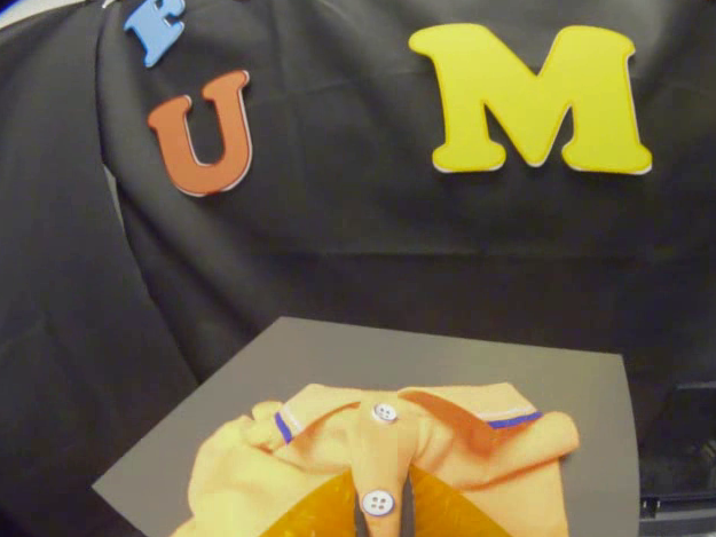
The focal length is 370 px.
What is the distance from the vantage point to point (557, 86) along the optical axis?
1.450 feet

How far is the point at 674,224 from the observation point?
46.4cm

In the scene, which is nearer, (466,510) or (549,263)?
(466,510)

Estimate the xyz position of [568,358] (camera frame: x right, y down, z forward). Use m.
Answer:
(0.181, 0.084, 0.271)

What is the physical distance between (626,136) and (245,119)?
68.2 cm

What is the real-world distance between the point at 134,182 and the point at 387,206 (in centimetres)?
69.3

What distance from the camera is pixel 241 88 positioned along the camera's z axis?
63.1cm

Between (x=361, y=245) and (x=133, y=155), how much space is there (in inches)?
26.93

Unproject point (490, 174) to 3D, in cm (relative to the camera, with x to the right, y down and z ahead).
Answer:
(21.0, -18.2, 55.8)

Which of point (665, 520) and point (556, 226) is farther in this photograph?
point (556, 226)

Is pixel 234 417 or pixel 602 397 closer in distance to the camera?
pixel 602 397

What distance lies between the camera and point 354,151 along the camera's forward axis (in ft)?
2.033

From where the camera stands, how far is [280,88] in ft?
1.986

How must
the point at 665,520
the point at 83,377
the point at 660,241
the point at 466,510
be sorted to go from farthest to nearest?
1. the point at 83,377
2. the point at 660,241
3. the point at 665,520
4. the point at 466,510

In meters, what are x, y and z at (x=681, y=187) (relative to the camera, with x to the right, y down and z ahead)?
(0.535, -0.194, 0.430)

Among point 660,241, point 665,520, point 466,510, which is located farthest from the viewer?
point 660,241

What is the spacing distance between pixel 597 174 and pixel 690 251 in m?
0.252

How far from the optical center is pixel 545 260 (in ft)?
1.922

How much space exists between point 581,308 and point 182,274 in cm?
94.1

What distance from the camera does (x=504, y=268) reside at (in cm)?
62.0

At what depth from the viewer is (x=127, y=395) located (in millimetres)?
770

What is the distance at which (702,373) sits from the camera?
521 mm

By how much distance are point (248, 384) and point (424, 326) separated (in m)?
0.486
